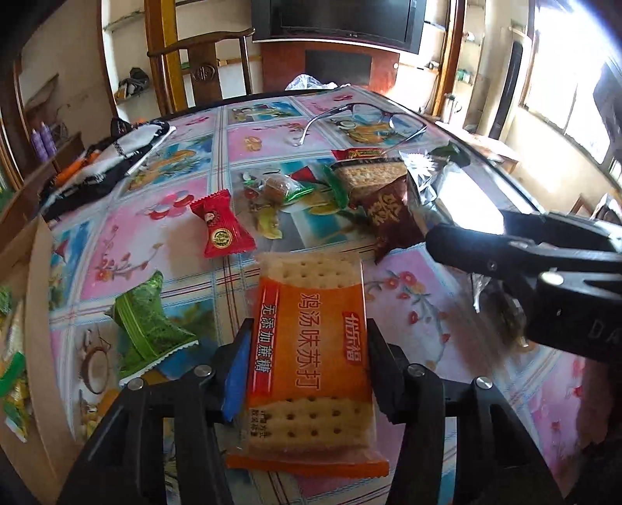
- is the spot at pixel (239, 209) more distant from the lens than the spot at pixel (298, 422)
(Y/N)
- Y
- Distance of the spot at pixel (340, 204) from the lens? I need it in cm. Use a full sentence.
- The spot at pixel (340, 204) lies at roughly 19.4 centimeters from the camera.
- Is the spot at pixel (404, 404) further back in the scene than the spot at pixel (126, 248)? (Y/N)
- N
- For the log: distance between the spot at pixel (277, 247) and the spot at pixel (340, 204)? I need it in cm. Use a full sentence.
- The spot at pixel (277, 247) and the spot at pixel (340, 204) are 6.8 centimeters apart.
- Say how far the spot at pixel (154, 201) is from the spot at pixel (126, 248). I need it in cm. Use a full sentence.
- Measured in 3D, the distance from the spot at pixel (154, 201) to the spot at pixel (126, 248) is 6.4 centimeters.
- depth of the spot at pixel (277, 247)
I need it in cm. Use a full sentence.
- The spot at pixel (277, 247) is at a depth of 16.5 centimeters.
